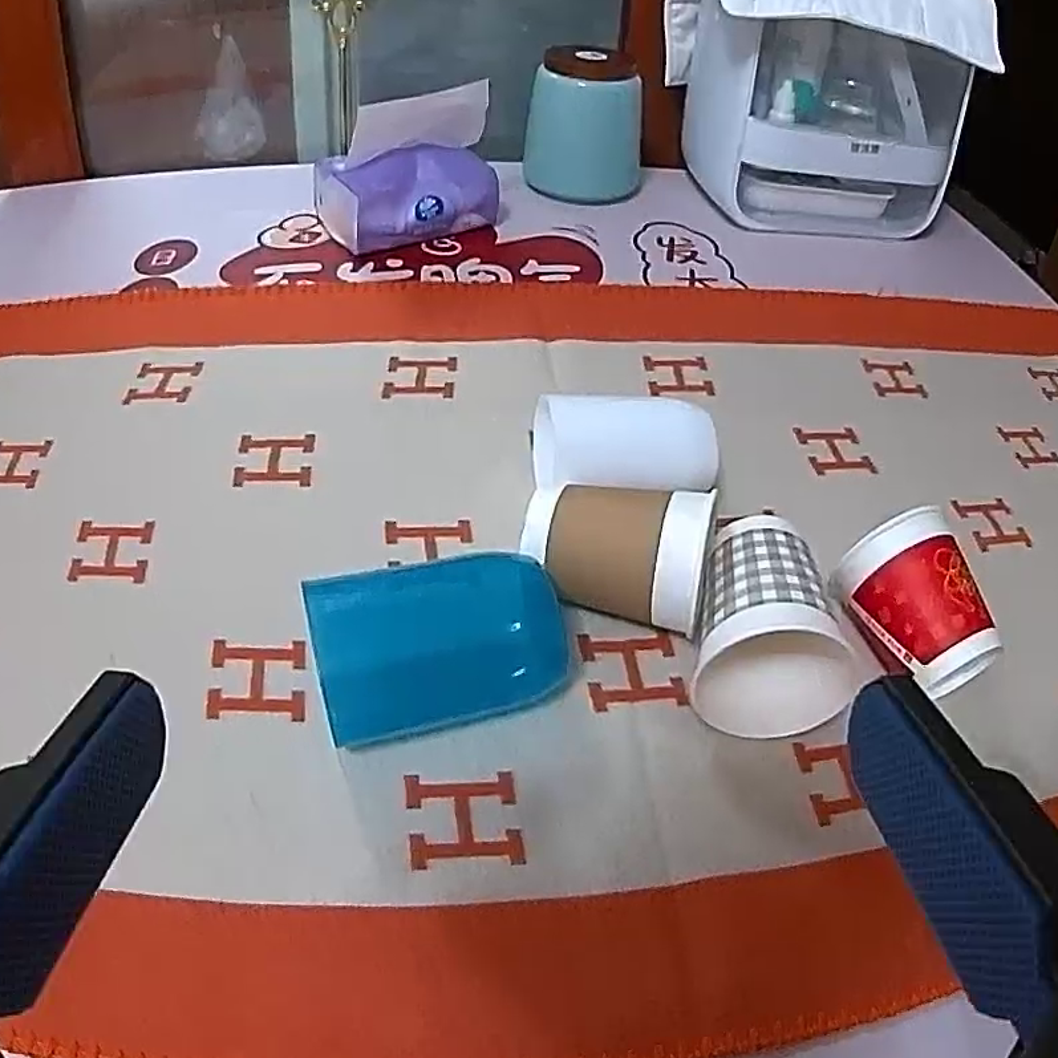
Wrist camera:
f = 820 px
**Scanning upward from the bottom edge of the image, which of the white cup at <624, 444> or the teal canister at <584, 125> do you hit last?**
The teal canister

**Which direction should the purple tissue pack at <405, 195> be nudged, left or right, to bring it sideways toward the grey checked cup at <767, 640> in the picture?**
Right

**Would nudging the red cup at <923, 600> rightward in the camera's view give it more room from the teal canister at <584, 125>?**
Yes

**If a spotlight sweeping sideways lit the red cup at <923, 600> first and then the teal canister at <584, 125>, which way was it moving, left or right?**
Left

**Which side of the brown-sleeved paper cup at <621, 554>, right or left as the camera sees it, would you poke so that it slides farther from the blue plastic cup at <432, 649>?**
Left

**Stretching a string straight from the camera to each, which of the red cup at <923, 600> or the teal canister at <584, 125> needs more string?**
The teal canister

